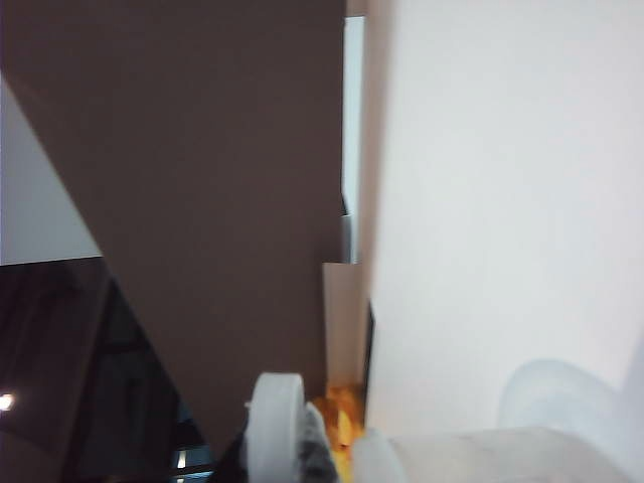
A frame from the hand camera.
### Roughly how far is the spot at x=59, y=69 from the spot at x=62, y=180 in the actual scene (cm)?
13.2 centimetres

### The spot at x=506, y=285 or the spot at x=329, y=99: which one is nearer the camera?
the spot at x=506, y=285

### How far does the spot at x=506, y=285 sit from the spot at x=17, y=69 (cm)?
44.5 centimetres

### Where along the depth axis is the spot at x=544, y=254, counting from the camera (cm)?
17.1 centimetres

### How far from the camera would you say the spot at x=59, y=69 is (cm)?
41.5 centimetres

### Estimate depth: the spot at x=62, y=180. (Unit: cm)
50.1 centimetres

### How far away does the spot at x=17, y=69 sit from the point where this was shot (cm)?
40.8 centimetres

